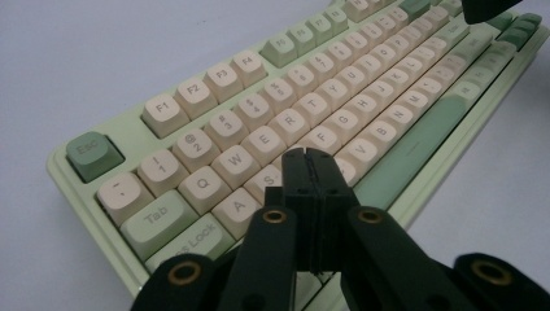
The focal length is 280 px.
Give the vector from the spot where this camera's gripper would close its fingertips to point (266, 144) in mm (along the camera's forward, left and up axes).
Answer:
(29, 14, 13)

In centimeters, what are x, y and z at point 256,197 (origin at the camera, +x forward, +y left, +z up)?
(12.7, 0.9, -1.9)

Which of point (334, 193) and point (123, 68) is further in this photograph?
point (123, 68)

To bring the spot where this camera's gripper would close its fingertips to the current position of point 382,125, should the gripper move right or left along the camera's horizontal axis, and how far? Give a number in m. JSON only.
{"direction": "right", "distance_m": 0.050}

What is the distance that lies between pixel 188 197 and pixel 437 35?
21.7 centimetres

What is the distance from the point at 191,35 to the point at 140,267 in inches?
7.84

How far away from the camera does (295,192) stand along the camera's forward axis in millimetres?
74

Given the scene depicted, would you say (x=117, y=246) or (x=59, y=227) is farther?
(x=59, y=227)

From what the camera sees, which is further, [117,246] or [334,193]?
[117,246]

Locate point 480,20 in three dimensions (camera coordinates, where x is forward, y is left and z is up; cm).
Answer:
(17.0, -12.5, 8.3)

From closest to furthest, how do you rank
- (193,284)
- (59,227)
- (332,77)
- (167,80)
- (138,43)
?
(193,284) < (59,227) < (332,77) < (167,80) < (138,43)

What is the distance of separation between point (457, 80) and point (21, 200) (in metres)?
0.27

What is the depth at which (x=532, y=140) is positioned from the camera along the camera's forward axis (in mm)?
197

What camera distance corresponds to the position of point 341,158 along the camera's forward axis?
143 mm

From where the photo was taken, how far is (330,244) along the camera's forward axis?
2.92 inches

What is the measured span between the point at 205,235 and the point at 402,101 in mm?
137

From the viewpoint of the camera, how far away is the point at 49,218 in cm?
14.5

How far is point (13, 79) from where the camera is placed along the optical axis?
0.20m

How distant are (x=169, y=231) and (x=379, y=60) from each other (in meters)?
0.17

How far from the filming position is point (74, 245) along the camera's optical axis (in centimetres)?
13.8

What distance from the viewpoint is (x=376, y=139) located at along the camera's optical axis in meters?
0.15

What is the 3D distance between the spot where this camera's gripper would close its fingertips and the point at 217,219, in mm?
42

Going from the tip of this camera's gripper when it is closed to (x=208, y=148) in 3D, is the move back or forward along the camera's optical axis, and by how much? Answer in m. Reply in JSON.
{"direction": "forward", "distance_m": 0.021}

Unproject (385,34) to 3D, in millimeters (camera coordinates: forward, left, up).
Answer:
(207, -82, 90)

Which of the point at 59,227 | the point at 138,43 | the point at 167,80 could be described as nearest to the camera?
the point at 59,227

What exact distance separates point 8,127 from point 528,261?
1.020ft

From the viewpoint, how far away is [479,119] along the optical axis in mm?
175
